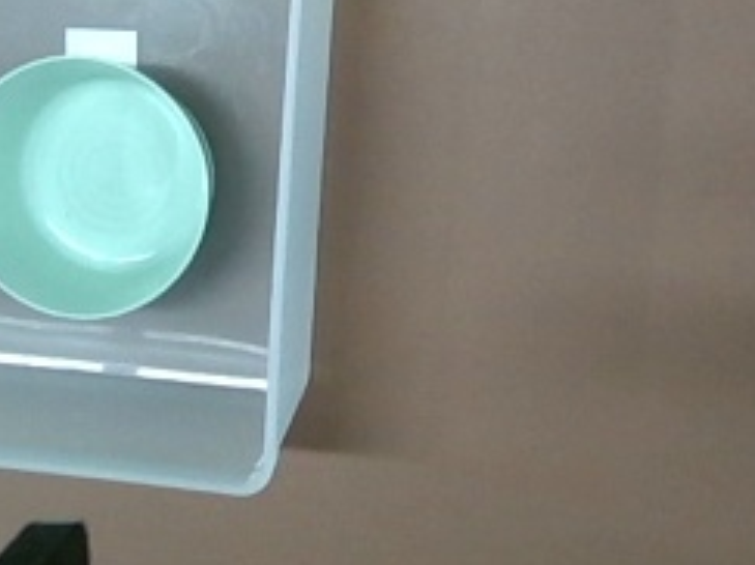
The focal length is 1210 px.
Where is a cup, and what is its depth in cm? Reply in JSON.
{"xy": [76, 162], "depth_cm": 58.4}
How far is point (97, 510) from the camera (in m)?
0.604
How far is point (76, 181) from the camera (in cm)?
58.5
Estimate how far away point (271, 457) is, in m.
0.493
